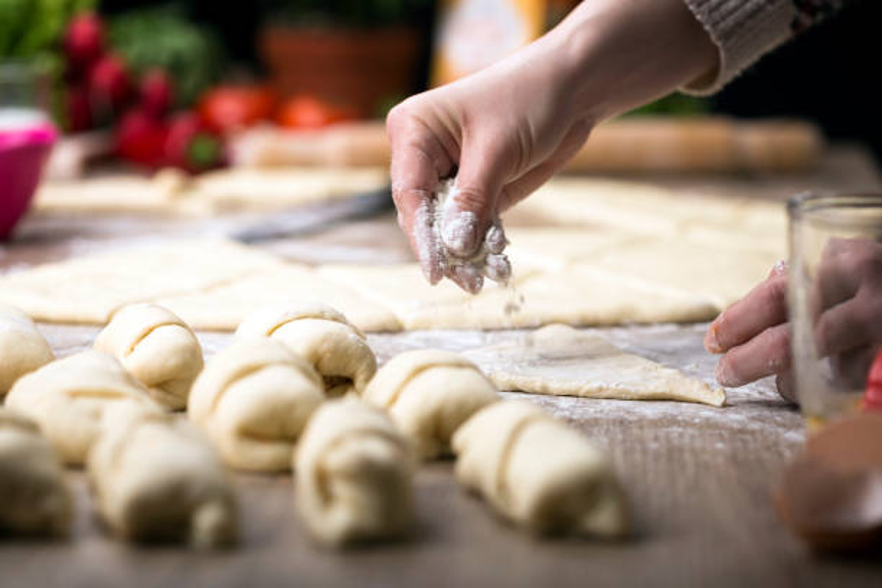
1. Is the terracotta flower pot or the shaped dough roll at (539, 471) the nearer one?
The shaped dough roll
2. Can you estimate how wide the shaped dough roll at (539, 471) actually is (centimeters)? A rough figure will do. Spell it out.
Four centimetres
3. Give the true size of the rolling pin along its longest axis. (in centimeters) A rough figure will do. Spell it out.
Forty-three centimetres
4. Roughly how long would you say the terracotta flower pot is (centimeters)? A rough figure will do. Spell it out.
Thirteen centimetres
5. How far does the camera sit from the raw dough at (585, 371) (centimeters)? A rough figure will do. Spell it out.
Seventy-four centimetres
